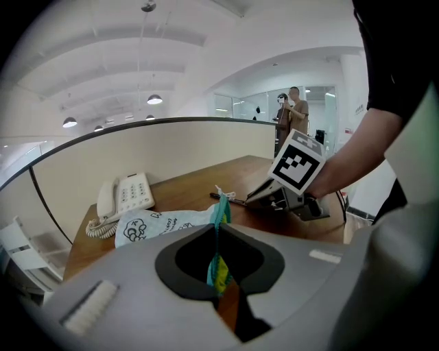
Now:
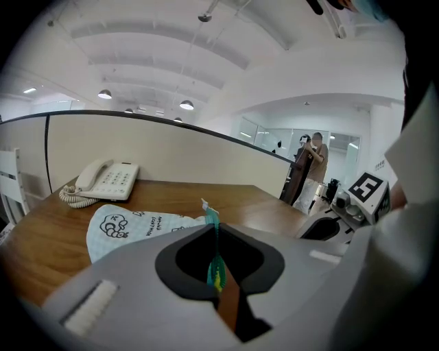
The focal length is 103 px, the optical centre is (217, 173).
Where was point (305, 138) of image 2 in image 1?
[282, 98]
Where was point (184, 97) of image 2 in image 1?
[149, 93]
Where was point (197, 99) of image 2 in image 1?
[162, 90]
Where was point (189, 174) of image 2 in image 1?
[192, 163]
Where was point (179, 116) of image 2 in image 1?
[150, 114]
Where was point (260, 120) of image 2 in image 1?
[232, 91]
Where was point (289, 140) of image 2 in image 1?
[266, 104]
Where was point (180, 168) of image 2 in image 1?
[182, 161]
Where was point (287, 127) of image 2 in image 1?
[261, 92]
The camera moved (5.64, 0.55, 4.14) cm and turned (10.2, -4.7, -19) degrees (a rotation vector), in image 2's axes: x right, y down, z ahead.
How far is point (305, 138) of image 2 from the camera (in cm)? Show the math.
Same point in image 1: (282, 98)
Lens distortion: too large to triangulate
Estimated depth ≈ 121.9 cm
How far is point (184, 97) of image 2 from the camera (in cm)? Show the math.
Same point in image 1: (149, 93)
Lens distortion: too large to triangulate
Estimated depth ≈ 395.8 cm
